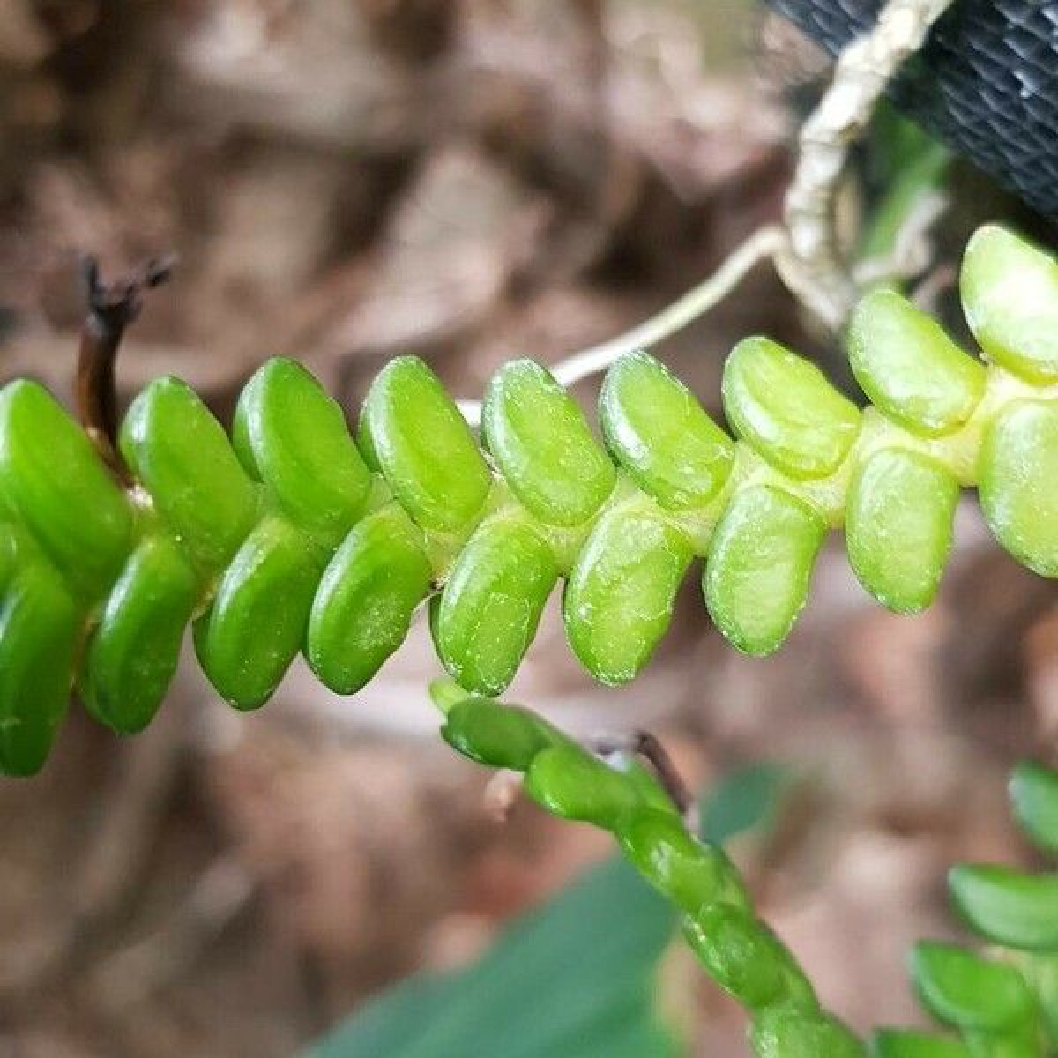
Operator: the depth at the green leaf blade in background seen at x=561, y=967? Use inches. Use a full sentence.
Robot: In this image, the depth of the green leaf blade in background seen at x=561, y=967 is roughly 7.9 in.
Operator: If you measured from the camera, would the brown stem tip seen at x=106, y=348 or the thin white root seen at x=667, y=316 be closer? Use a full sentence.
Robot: Of the two, the brown stem tip seen at x=106, y=348 and the thin white root seen at x=667, y=316, the one nearest the camera is the brown stem tip.
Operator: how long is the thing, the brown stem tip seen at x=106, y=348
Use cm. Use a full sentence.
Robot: A ruler laid along the brown stem tip seen at x=106, y=348 would read about 1.0 cm.
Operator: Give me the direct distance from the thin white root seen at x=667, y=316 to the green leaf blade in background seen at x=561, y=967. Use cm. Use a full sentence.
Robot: From the thin white root seen at x=667, y=316 to the green leaf blade in background seen at x=561, y=967 it is 8.5 cm.
